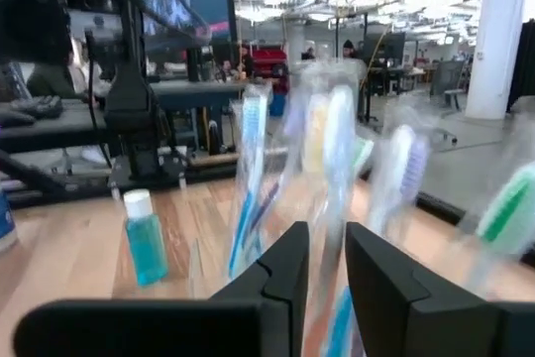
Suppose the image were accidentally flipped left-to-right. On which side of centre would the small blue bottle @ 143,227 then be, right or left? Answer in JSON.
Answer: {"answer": "right"}
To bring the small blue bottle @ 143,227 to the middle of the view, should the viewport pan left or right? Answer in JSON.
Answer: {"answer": "left"}
